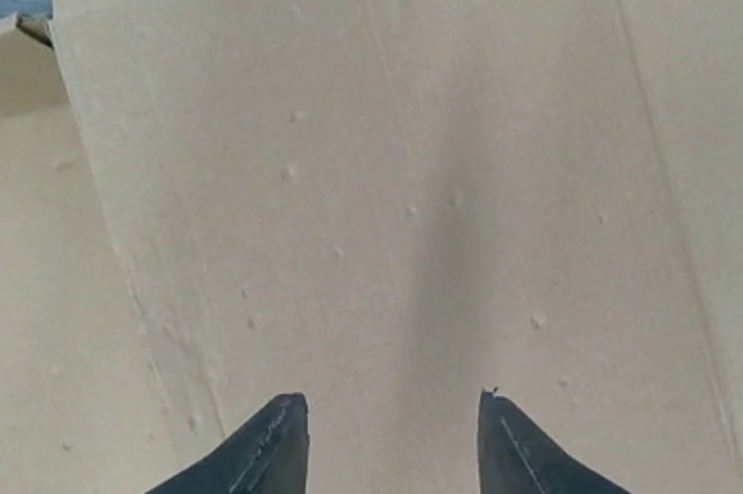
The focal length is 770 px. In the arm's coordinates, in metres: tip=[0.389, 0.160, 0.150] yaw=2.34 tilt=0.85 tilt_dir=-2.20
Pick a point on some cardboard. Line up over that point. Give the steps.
Cardboard: at (545, 183)
Where the gripper would land: (462, 347)
Error right in the image ~ 0.029 m
Error up in the image ~ 0.056 m
Image right, in the arm's axes = (cos(yaw), sin(yaw)) = (cos(2.34), sin(2.34)) = (-0.696, 0.718)
Image up, in the arm's axes = (-sin(yaw), cos(yaw)) = (-0.718, -0.696)
Move = error right * image right + error up * image up = 0.029 * (-0.696, 0.718) + 0.056 * (-0.718, -0.696) = (-0.060, -0.018) m
Target = tip + move = (0.389, 0.160) + (-0.060, -0.018) = (0.329, 0.142) m
Distance to move = sqrt((-0.060)**2 + (-0.018)**2) = 0.063 m
Lined up before moving (within 0.02 m)? 0.063 >= 0.02, so no
